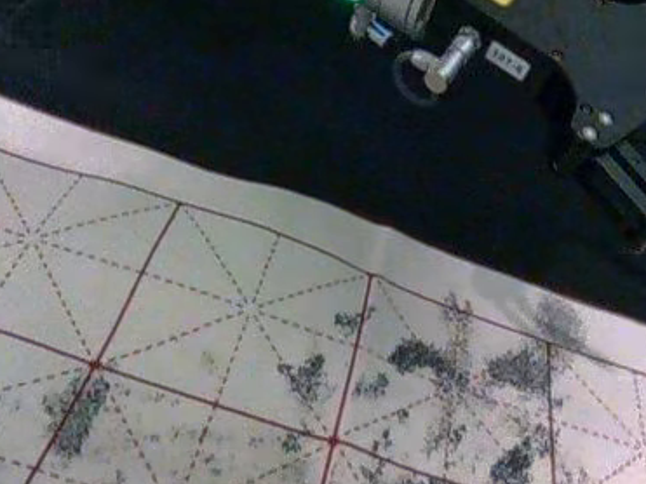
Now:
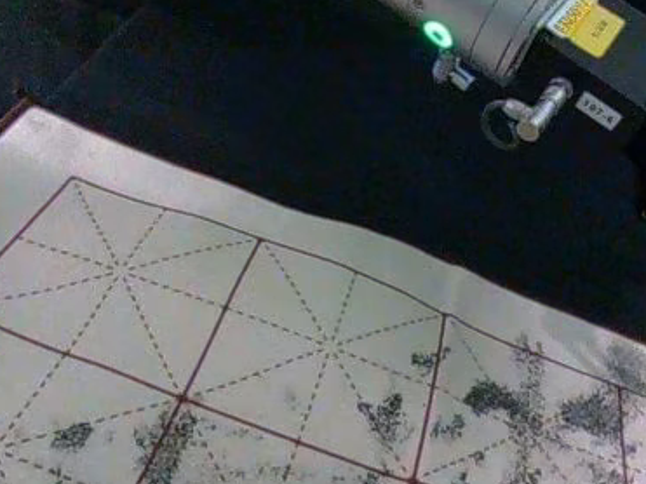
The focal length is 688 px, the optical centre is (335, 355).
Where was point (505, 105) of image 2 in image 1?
[413, 56]
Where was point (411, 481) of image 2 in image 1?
[332, 440]
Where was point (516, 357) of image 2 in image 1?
[443, 316]
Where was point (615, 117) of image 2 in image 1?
[524, 67]
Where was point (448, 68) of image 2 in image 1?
[364, 23]
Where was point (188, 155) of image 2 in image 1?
[106, 120]
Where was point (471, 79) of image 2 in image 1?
[387, 34]
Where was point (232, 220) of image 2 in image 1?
[151, 184]
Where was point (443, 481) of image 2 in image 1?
[365, 439]
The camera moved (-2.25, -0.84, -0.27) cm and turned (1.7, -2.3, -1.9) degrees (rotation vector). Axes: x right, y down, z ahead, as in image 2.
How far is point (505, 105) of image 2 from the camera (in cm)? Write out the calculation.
Same point in image 1: (413, 56)
Lens distortion: small
With the camera's turn undone = (413, 56) rotated by (-1.7, 2.3, 1.9) degrees = (449, 82)
Shift in x = 449 - 505 = -56 px
Pixels from centre = 449 - 335 = 114 px
Depth = (focal length * move right - pixels from centre * move ahead) / shift = (688 * (-2.25) - 114 * (-0.27)) / (-56) = (-1548 - (-30.78)) / (-56) = -1517.22 / (-56) = 27.1 cm
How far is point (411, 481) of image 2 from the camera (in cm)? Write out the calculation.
Same point in image 1: (332, 440)
Lens distortion: small
With the camera's turn undone = (332, 440) rotated by (-1.7, 2.3, 1.9) degrees = (356, 461)
Shift in x = 356 - 411 = -55 px
Pixels from centre = 356 - 335 = 21 px
Depth = (focal length * move right - pixels from centre * move ahead) / shift = (688 * (-2.25) - 21 * (-0.27)) / (-55) = (-1548 - (-5.67)) / (-55) = -1542.33 / (-55) = 28.0 cm
